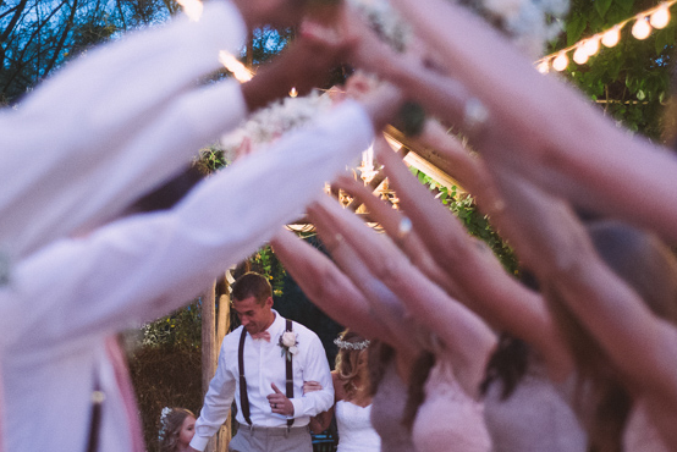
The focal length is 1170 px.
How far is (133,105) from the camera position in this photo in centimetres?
182

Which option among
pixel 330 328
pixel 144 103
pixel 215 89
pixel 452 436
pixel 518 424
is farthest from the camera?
pixel 330 328

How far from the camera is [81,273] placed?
6.63ft

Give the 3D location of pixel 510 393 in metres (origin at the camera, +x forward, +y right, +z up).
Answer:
(3.42, 0.50, -0.49)

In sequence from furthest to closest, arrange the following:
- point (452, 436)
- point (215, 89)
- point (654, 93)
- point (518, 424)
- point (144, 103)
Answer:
1. point (654, 93)
2. point (452, 436)
3. point (518, 424)
4. point (215, 89)
5. point (144, 103)

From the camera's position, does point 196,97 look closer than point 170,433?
Yes

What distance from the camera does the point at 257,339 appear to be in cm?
848

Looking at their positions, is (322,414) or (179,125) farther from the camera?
(322,414)

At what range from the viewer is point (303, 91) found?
2.66 meters

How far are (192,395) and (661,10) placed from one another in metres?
12.7

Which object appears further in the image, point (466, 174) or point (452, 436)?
point (452, 436)

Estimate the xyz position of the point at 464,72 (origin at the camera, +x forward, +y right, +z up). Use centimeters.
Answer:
(175, 19, 23)

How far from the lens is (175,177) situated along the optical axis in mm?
2848

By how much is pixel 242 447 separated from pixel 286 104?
514 cm

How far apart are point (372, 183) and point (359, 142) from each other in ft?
16.4

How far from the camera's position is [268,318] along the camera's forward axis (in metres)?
8.45

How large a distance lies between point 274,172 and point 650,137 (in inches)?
265

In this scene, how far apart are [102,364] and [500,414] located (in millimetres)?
1605

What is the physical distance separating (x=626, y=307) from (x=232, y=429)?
10.7 m

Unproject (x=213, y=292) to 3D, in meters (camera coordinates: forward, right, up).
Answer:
(10.76, -1.16, -0.62)

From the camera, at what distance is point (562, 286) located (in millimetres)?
2083

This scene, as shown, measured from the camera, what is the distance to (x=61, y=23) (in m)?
16.0

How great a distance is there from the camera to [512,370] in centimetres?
343
